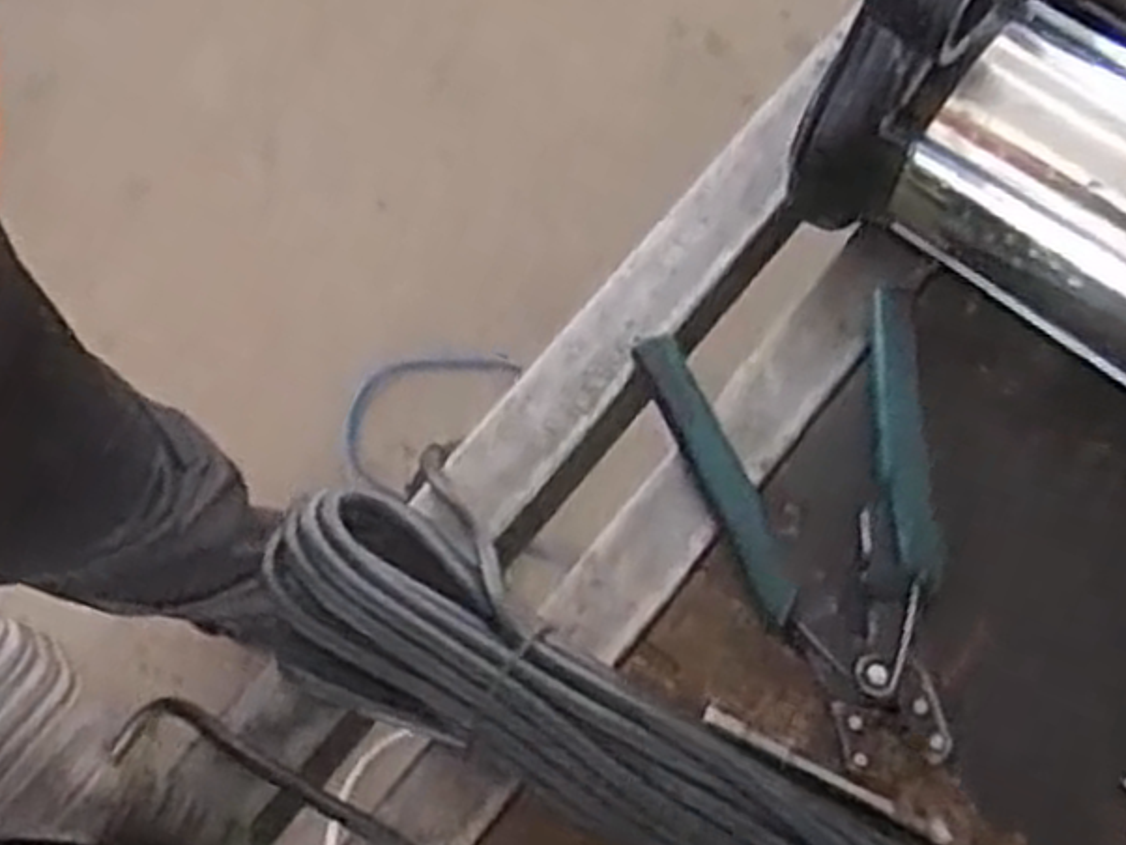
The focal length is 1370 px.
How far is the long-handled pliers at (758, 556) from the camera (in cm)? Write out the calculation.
Edge pixels: (876, 288), (936, 765)
Real span across the line of sight ≈ 18.4 cm
Span in pixels = √((936 − 876)² + (765 − 288)²) = 481 px
Depth = focal length × real span / span in pixels = 1370 × 18.4 / 481 = 52.4 cm
